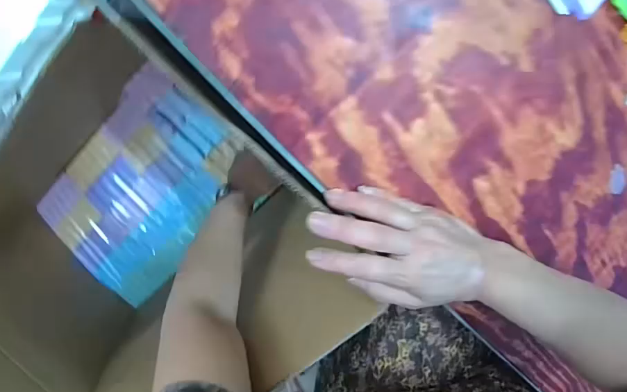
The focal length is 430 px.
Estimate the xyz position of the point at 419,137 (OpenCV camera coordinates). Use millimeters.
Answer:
(87, -47, 342)

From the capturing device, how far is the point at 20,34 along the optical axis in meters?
0.253

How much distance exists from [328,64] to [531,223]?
247 mm

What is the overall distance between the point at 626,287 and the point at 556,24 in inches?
13.34

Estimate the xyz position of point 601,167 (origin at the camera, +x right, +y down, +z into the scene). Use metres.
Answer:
(0.298, -0.020, 0.371)

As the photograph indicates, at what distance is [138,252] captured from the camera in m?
0.861

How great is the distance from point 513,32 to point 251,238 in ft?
1.482

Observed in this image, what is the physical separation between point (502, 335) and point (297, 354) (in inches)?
8.43

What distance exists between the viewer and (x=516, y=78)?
13.35 inches

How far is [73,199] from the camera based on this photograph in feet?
2.719

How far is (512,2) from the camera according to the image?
320 mm

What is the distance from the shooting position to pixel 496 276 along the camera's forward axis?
0.326m

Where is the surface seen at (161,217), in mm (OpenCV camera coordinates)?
(-318, 52, 861)

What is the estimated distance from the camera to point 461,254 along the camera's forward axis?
12.77 inches

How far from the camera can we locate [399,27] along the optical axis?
0.320 meters

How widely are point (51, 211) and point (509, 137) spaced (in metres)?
0.907

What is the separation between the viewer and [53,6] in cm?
25.3
